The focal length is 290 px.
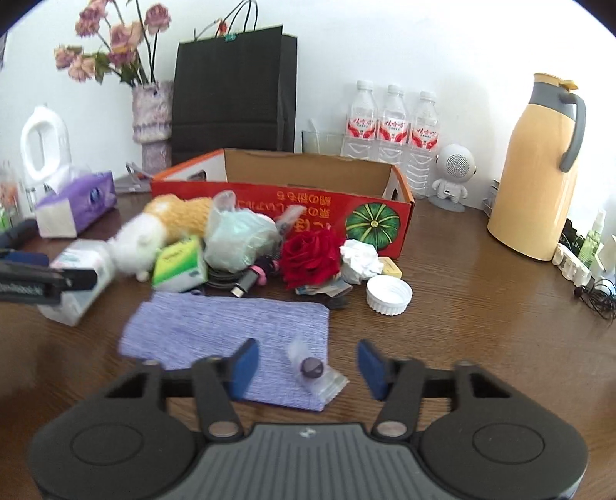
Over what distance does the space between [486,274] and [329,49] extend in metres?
0.521

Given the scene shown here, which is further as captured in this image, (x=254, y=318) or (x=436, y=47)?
(x=436, y=47)

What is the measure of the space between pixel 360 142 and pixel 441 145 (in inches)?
6.77

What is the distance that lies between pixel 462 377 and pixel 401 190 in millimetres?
323

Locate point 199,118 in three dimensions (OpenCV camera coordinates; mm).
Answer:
(-225, -325, 491)

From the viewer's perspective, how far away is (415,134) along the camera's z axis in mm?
472

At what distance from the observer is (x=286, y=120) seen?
0.507 m

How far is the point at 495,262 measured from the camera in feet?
1.119

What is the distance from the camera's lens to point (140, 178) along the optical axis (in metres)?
0.560

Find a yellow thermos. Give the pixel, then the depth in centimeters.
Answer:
(539, 169), 30.5 centimeters

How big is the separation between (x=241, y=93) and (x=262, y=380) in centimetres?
50.7

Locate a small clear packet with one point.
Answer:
[314, 370]

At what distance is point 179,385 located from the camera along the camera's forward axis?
0.080 meters

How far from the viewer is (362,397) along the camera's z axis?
17.1 cm

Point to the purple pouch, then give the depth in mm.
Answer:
(94, 204), 360 mm

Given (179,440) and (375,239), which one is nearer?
(179,440)

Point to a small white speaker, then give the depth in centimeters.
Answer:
(456, 172), 47.5 centimeters

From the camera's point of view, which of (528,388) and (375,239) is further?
(375,239)

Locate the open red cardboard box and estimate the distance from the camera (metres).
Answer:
(269, 200), 0.304 metres

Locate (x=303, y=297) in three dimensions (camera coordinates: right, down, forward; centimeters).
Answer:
(-0.5, 1.8, 25.1)

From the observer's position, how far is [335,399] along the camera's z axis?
17.0 centimetres

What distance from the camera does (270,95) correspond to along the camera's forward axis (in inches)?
17.27
